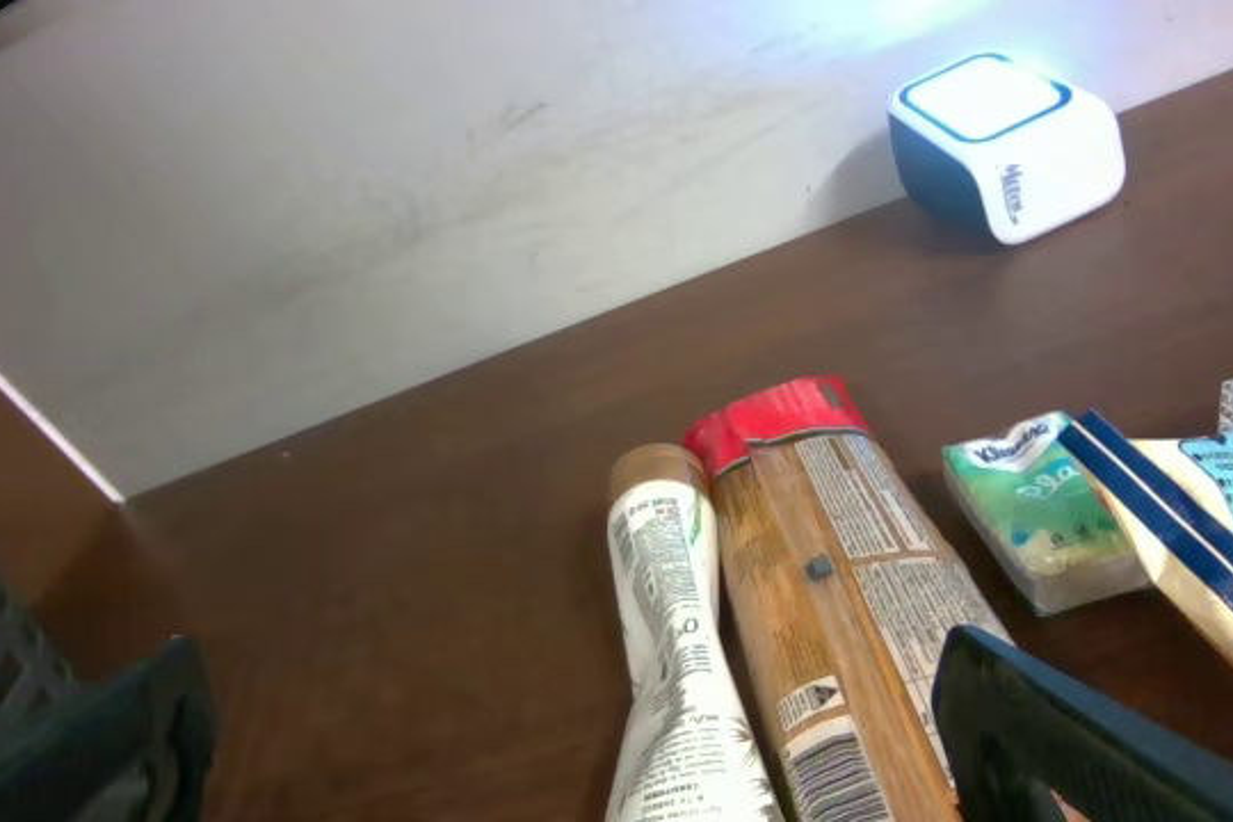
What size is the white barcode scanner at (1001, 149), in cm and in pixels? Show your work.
True size ≈ 14.8 cm
Edge pixels: (890, 101), (1112, 197)
Apparent size = √((1112 − 890)² + (197 − 101)²) = 242 px
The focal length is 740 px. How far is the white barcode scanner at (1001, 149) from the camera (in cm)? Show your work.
Distance from the camera = focal length × true size ÷ apparent size = 740 × 14.8 ÷ 242 = 45.3 cm
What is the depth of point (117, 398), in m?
0.689
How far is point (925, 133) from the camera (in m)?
0.471
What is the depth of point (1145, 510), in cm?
20.7
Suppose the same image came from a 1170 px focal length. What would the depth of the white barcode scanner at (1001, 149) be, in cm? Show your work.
Distance from the camera = focal length × true size ÷ apparent size = 1170 × 14.8 ÷ 242 = 71.6 cm
